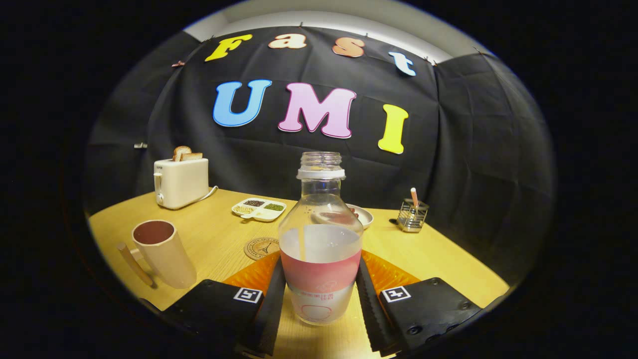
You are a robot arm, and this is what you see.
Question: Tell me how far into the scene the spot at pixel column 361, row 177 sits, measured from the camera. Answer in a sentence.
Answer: The spot at pixel column 361, row 177 sits 79.7 centimeters from the camera.

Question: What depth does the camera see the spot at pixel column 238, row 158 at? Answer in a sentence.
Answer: The spot at pixel column 238, row 158 lies at roughly 71.0 centimeters from the camera.

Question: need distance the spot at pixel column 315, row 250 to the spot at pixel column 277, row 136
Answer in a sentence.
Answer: The 3D distance between the spot at pixel column 315, row 250 and the spot at pixel column 277, row 136 comes to 72.4 centimeters.

